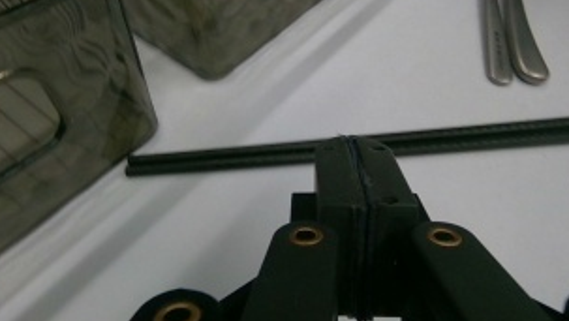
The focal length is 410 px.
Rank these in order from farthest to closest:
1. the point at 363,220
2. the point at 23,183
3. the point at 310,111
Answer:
the point at 310,111, the point at 23,183, the point at 363,220

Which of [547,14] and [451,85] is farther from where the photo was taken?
[547,14]

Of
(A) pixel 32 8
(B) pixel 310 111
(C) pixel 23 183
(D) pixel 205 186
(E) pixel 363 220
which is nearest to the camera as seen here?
(E) pixel 363 220

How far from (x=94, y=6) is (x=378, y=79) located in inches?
5.19

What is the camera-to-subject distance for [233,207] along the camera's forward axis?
0.16 metres

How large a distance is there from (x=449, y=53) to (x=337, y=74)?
0.218ft

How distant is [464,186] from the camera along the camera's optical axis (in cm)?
17.0

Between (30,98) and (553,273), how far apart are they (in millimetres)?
231

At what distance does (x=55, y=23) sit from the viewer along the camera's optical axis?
0.376ft

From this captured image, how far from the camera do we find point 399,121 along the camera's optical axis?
189 mm

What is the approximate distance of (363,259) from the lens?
0.236 feet

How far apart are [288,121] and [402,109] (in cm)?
5.6

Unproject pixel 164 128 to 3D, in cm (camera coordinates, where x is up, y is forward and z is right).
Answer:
(1.4, 18.2, -5.2)

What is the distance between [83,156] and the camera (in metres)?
0.15

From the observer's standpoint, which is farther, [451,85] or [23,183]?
[451,85]

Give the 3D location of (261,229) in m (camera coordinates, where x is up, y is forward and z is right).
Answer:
(-0.026, 0.158, -0.008)

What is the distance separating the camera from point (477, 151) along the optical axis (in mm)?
180

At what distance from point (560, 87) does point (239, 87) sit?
169 millimetres

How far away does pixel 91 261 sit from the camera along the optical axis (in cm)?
15.0

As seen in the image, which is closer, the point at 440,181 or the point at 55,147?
the point at 55,147

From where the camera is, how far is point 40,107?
185 mm

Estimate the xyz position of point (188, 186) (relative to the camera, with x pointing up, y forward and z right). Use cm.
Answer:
(-1.0, 16.7, -3.8)

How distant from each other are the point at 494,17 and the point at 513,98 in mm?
61
